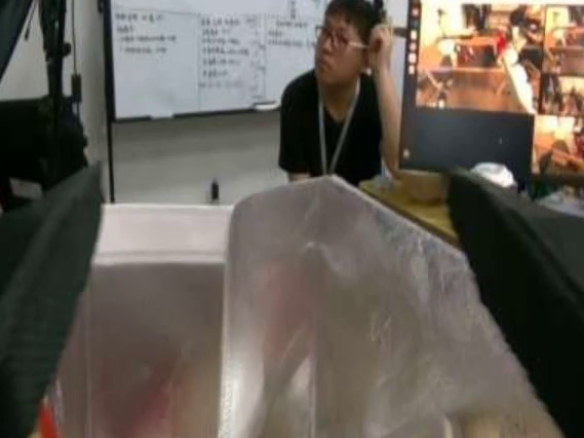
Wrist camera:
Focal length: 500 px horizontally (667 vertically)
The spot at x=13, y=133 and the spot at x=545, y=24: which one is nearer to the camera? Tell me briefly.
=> Closer: the spot at x=545, y=24
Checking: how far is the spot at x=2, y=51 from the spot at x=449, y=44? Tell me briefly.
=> It's about 1.04 meters.
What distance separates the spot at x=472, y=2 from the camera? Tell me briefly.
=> Estimated at 1.22 meters.
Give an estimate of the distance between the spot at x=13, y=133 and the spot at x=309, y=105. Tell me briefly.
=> Around 1.46 meters, point to point.
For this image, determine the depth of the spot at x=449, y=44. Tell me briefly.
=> Roughly 1.24 meters from the viewpoint.
